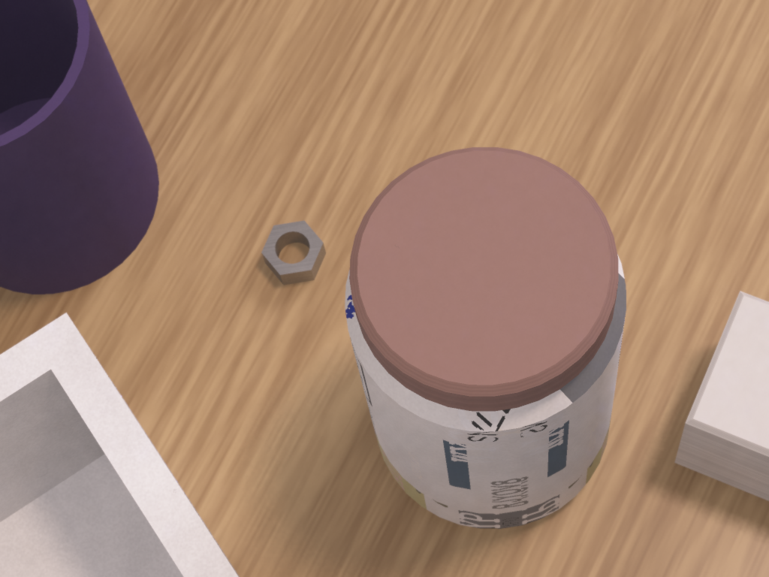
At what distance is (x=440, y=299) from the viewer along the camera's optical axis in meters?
0.415

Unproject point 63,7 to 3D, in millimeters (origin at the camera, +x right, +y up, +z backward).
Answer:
(-89, 77, -507)

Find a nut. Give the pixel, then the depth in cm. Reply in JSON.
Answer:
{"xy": [287, 237], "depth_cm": 54.7}

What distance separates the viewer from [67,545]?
52.0 centimetres

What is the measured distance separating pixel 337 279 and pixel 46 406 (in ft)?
0.347

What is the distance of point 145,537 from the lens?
1.702ft

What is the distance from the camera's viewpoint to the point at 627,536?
0.512 m

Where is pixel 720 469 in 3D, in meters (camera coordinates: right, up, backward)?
(0.092, -0.050, -0.504)

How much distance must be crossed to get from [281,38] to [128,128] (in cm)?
7.9

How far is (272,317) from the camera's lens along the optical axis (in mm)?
544

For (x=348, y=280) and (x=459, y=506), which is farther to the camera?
(x=459, y=506)

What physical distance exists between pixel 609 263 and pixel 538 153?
14.6 cm

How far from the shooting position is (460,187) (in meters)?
0.425

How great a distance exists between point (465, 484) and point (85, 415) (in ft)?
0.320

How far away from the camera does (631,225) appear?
54.6 cm

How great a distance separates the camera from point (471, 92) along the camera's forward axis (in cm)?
56.6

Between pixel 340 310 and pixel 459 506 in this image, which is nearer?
pixel 459 506

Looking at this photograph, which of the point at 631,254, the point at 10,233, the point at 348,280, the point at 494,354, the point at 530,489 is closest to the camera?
the point at 494,354
